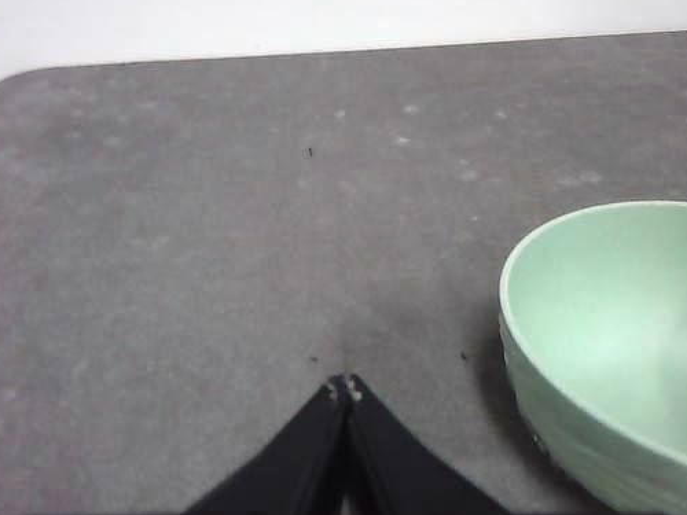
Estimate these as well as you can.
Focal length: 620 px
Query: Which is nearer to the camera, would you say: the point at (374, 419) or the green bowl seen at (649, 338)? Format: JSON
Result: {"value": "point at (374, 419)"}
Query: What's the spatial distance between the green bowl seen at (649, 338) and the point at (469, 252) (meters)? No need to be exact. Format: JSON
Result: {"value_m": 0.12}
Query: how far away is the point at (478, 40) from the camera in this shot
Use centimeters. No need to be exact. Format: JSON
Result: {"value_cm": 77}
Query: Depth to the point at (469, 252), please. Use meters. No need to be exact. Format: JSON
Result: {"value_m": 0.39}
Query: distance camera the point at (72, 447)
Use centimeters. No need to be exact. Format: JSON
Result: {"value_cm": 27}
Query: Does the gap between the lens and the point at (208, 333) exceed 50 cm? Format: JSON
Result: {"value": false}
